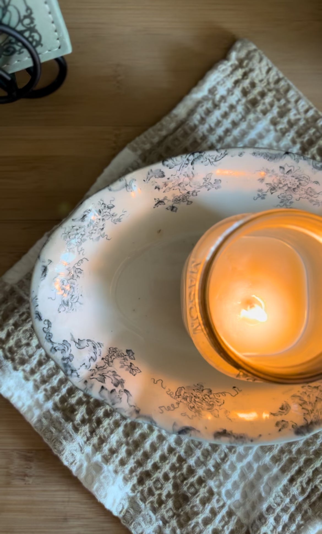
Query: Let me know whether the lit candle at (258, 296) exceeds 9 cm in width. True or false?
Result: False
